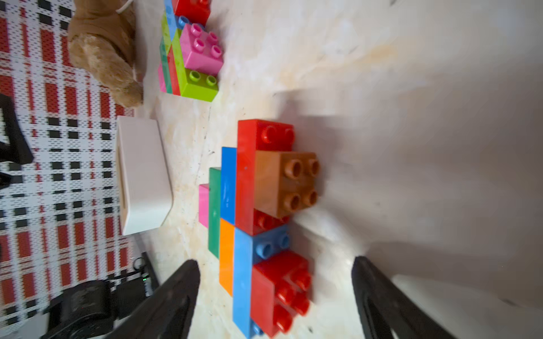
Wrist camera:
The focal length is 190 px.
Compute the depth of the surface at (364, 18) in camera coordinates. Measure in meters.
0.093
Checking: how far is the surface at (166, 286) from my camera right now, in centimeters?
8.2
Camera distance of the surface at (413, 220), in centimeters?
8.2
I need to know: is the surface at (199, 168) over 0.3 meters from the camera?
No
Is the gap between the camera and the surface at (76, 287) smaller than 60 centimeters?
Yes
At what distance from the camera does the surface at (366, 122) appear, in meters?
0.094
